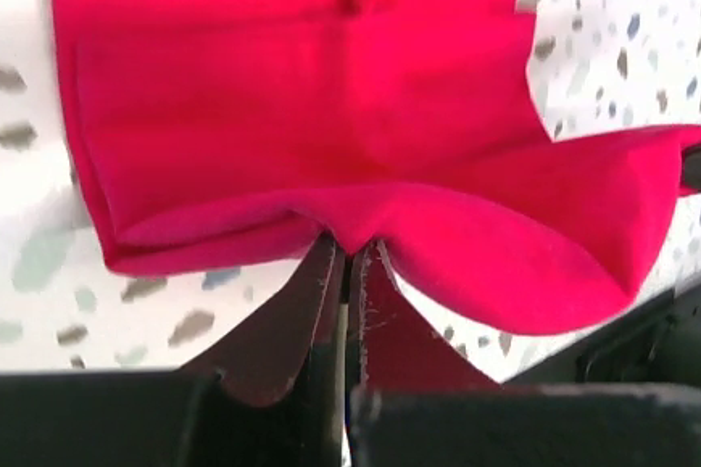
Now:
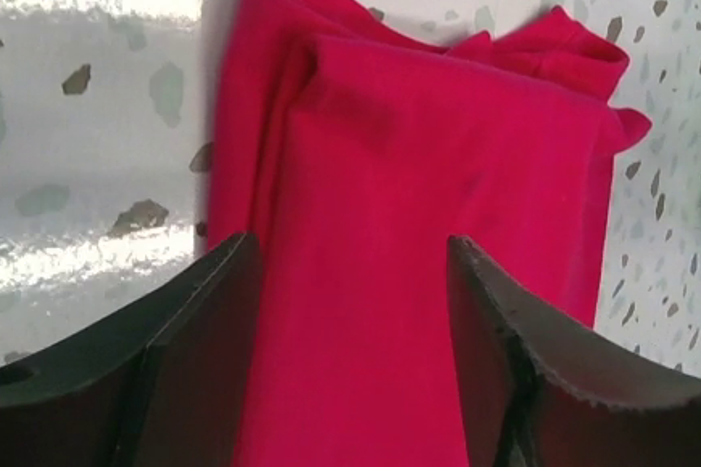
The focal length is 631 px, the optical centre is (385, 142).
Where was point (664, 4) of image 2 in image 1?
out of view
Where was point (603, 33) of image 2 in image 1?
out of view
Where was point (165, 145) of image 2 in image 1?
out of view
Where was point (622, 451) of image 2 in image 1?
on the gripper
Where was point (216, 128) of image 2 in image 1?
out of view
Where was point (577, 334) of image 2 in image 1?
on the gripper
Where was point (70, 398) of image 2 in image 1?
on the gripper
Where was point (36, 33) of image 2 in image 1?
out of view
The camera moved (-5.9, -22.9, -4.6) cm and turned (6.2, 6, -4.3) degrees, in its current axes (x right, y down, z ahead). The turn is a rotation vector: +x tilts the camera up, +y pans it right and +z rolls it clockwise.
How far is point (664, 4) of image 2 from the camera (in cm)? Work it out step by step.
Same point in image 1: out of view, so can't triangulate
Depth by eye ≈ 40.5 cm
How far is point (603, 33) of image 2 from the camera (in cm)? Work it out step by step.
Same point in image 1: out of view, so can't triangulate
Depth by eye ≈ 36.2 cm
